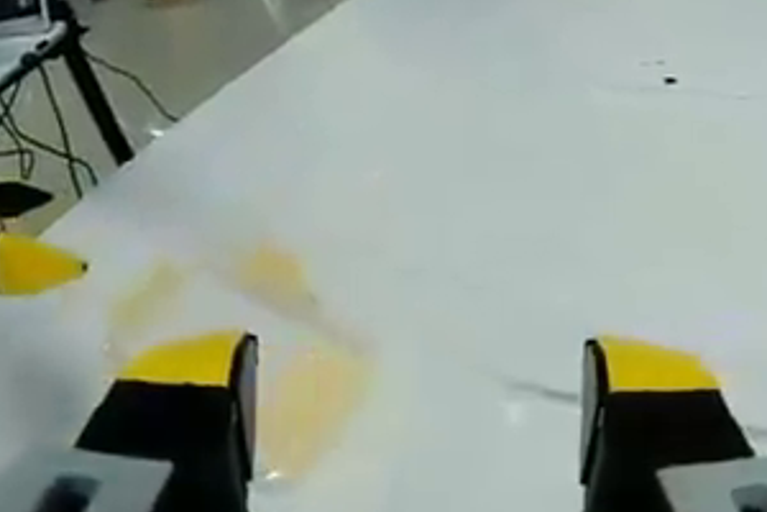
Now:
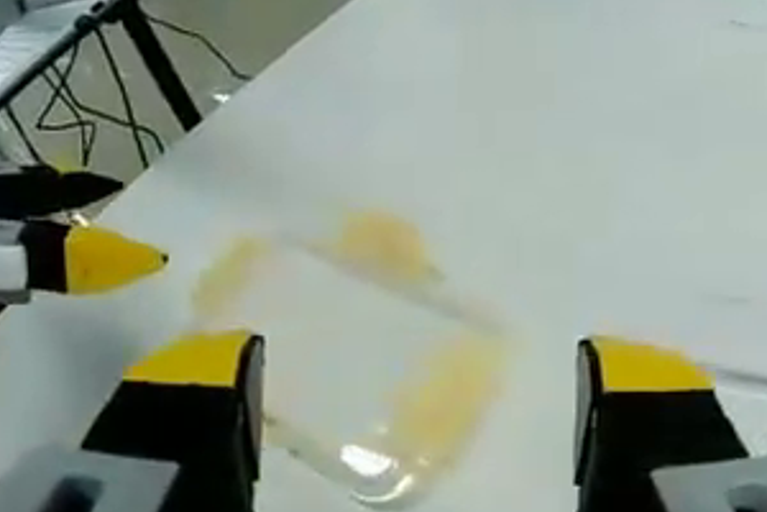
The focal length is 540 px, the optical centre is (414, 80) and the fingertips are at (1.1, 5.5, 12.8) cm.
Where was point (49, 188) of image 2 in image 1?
out of view
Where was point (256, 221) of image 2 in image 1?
[174, 247]
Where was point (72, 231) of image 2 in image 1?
[0, 236]
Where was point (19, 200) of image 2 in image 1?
out of view
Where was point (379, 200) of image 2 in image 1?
[285, 234]
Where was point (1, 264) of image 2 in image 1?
out of view
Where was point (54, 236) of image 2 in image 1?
out of view
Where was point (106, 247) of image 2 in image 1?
[30, 252]
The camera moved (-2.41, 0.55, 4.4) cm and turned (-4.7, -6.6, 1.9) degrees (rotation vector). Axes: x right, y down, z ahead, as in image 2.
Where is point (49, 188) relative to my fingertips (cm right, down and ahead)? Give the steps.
Match in image 1: out of view, so can't triangulate
Depth by eye ≈ 21.0 cm
Right of the camera ≈ -17.3 cm
Down from the camera ≈ 5.1 cm
From the fingertips = (right, down, depth) − fingertips = (-17.3, 5.1, 21.0) − (1.1, 5.5, 12.8) = (-18.4, -0.4, 8.2) cm
Between the fingers? no
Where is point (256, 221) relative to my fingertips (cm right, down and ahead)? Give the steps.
Match in image 1: (174, 247)
Lens distortion: too large to triangulate
Depth by eye ≈ 36.0 cm
Right of the camera ≈ -11.1 cm
Down from the camera ≈ 9.9 cm
From the fingertips = (right, down, depth) − fingertips = (-11.1, 9.9, 36.0) − (1.1, 5.5, 12.8) = (-12.2, 4.4, 23.2) cm
Between the fingers? no
